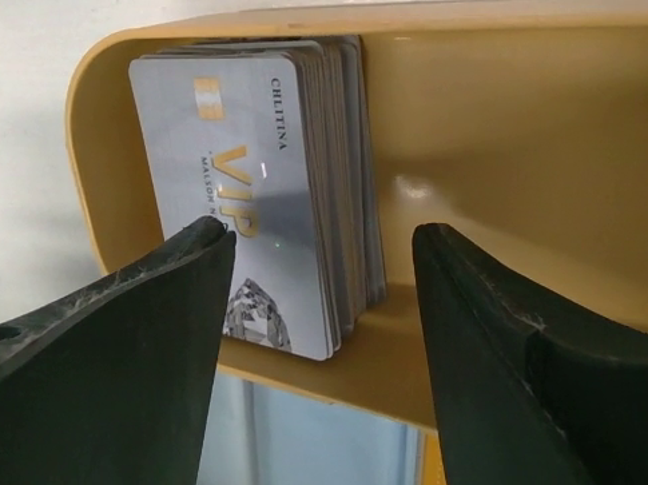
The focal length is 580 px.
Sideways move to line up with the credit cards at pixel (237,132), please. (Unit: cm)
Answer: For the credit cards at pixel (237,132): 2.2 centimetres to the left.
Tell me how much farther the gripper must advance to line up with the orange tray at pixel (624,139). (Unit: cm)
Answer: 1.1 centimetres ahead.
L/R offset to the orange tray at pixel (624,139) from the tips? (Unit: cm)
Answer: Roughly 7.3 centimetres to the right for the orange tray at pixel (624,139).
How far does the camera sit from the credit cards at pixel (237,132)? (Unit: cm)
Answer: About 14.9 centimetres.
